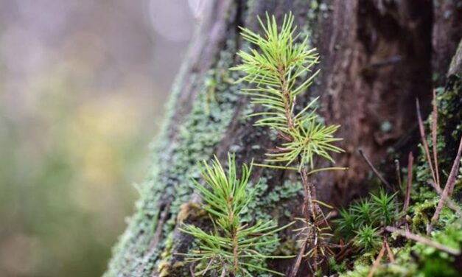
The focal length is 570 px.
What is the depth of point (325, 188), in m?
0.340
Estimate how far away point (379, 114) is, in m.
0.386
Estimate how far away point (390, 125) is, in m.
0.381
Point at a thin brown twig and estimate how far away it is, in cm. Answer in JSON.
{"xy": [435, 138], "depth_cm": 29.4}
